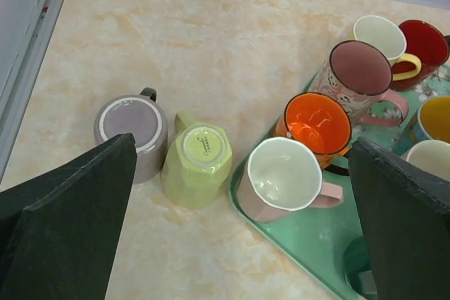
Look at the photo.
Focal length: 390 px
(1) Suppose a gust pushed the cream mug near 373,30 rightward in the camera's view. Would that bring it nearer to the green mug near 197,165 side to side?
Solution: No.
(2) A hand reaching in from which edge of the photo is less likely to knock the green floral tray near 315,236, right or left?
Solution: Left.
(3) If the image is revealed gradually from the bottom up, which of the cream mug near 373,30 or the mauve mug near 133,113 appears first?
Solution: The mauve mug.
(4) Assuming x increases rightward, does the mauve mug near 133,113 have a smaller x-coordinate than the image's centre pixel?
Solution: Yes.
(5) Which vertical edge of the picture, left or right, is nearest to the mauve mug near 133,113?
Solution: Left.
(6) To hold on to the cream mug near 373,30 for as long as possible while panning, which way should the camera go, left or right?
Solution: Right.
